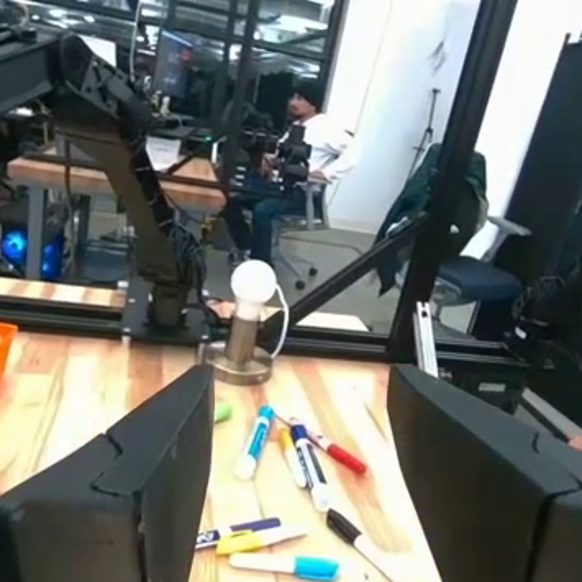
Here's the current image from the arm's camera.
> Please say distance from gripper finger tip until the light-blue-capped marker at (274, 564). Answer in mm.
362 millimetres.
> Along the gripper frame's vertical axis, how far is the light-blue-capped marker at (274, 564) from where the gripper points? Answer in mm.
Down by 283 millimetres.
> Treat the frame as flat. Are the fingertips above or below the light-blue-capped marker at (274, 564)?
Above.
